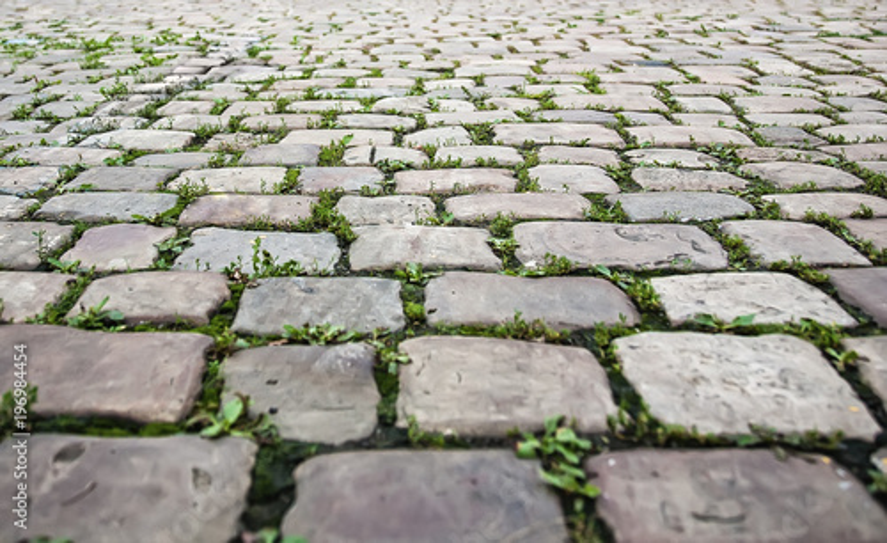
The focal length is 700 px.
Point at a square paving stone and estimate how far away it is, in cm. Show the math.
Location: (742, 385)
Edge pixels: (618, 357), (877, 424)
Span in the image = √((877 - 618)² + (424 - 357)²) = 268 px
True span ≈ 17.5 cm
Distance = focal length × true span / span in the image = 700 × 17.5 / 268 = 45.7 cm
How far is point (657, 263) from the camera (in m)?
0.602
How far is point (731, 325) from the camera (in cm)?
51.3
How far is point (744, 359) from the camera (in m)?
0.478
